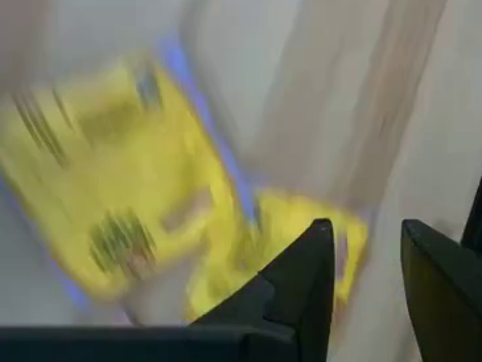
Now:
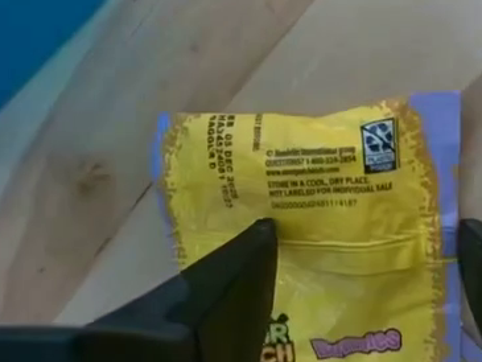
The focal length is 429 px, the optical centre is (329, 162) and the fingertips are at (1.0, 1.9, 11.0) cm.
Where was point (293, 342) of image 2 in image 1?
[147, 228]
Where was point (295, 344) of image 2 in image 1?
[148, 228]
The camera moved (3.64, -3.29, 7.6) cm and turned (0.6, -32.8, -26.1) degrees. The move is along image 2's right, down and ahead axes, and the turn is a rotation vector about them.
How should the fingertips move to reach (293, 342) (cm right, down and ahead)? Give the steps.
In image 1: (147, 228)
Lens distortion: small
Without the rotation = (147, 228) rotated by (-0.6, 32.8, 26.1) degrees = (385, 201)
Disparity in y = 201 - 342 = -141 px
Pixels from centre = 201 - 162 = 39 px
Depth = (focal length * move down - pixels from centre * move ahead) / disparity = (429 * (-3.29) - 39 * 7.6) / (-141) = (-1411.41 - 296.4) / (-141) = -1707.81 / (-141) = 12.1 cm
Right of the camera = (x - centre x) * depth / focal length = (293 - 329) * 12.1 / 429 = -1.0 cm
Down from the camera = (y - centre y) * depth / focal length = (342 - 162) * 12.1 / 429 = 5.1 cm
Offset = (right, down, depth) - fingertips = (-1.0, 5.1, 12.1) - (1.0, 1.9, 11.0) = (-2.0, 3.2, 1.1) cm
Between the fingers? no
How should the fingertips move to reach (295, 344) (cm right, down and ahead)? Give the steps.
In image 1: (148, 228)
Lens distortion: small
Without the rotation = (148, 228) rotated by (-0.6, 32.8, 26.1) degrees = (385, 201)
Disparity in y = 201 - 344 = -143 px
Pixels from centre = 201 - 162 = 39 px
Depth = (focal length * move down - pixels from centre * move ahead) / disparity = (429 * (-3.29) - 39 * 7.6) / (-143) = (-1411.41 - 296.4) / (-143) = -1707.81 / (-143) = 11.9 cm
Right of the camera = (x - centre x) * depth / focal length = (295 - 329) * 11.9 / 429 = -0.9 cm
Down from the camera = (y - centre y) * depth / focal length = (344 - 162) * 11.9 / 429 = 5.0 cm
Offset = (right, down, depth) - fingertips = (-0.9, 5.0, 11.9) - (1.0, 1.9, 11.0) = (-1.9, 3.1, 0.9) cm
Between the fingers? no
